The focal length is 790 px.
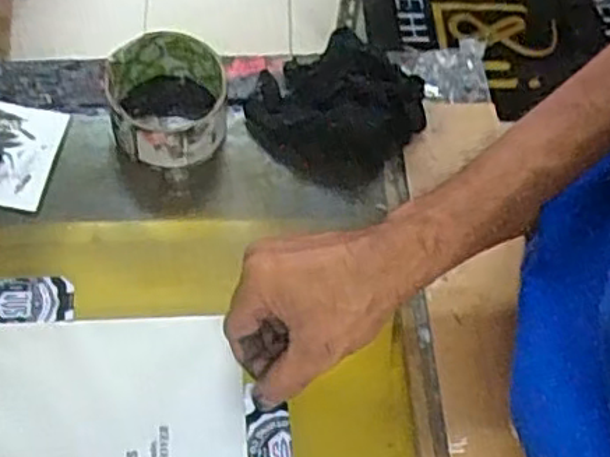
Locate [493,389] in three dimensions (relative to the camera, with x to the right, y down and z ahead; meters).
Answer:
(0.117, 0.101, 0.498)

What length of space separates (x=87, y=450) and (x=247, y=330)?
119mm

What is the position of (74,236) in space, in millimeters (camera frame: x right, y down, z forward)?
(-166, 6, 560)

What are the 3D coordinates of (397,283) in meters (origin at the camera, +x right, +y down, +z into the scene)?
(0.050, 0.030, 0.438)

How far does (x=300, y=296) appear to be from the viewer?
1.427 feet

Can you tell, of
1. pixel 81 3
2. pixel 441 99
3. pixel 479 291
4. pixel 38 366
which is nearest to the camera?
pixel 38 366

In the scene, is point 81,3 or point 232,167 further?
point 81,3

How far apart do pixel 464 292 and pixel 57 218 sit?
287mm

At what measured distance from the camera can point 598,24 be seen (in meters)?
1.672

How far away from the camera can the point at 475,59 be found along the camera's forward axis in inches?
24.08

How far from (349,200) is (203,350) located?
16.0 cm

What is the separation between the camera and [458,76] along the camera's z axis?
1.981 ft

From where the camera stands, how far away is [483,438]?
0.483 meters

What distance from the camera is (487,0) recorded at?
1676mm

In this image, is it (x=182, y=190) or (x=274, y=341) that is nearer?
(x=274, y=341)

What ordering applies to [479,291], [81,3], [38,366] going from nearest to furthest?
[38,366]
[479,291]
[81,3]

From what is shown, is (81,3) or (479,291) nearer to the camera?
(479,291)

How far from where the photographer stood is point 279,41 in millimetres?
1801

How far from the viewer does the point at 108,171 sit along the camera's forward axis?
0.539 metres

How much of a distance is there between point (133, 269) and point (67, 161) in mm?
87

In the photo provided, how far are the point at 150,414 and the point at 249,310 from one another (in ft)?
0.299

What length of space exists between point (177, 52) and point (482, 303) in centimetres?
26.9

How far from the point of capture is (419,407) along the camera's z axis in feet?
1.619
